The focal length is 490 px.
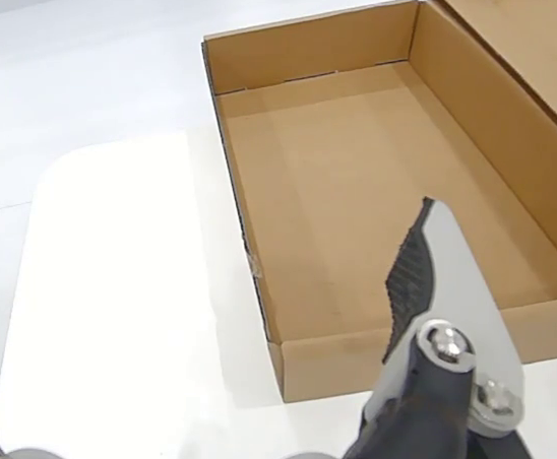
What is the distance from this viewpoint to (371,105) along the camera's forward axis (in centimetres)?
47.5

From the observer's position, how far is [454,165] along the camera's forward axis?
0.425 m

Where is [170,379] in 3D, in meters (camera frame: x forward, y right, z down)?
(0.306, -0.067, 0.094)

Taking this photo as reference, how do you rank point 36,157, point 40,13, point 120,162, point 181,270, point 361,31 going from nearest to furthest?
point 181,270 → point 120,162 → point 361,31 → point 36,157 → point 40,13

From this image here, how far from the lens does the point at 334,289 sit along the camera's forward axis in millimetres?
343

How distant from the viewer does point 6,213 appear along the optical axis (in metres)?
1.291

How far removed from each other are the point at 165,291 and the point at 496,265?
0.223 meters

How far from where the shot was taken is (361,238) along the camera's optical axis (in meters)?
0.373

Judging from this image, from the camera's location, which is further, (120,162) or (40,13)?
(40,13)

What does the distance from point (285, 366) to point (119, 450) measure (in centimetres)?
10.9

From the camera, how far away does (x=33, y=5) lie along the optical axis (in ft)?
6.855

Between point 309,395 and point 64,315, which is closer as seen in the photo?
point 309,395

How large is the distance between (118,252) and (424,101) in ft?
1.020

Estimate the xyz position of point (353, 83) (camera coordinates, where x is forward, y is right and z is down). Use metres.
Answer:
(0.496, 0.074, -0.144)

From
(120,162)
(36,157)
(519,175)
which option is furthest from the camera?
(36,157)

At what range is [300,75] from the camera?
0.500m

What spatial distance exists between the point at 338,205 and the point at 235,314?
120 mm

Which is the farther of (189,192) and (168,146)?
(168,146)

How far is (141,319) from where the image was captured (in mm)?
331

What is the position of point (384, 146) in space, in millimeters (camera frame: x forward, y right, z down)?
(437, 89, -71)

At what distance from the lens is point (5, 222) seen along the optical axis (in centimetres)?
127.2

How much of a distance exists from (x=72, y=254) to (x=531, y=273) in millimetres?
319

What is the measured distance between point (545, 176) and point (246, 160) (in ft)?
0.700
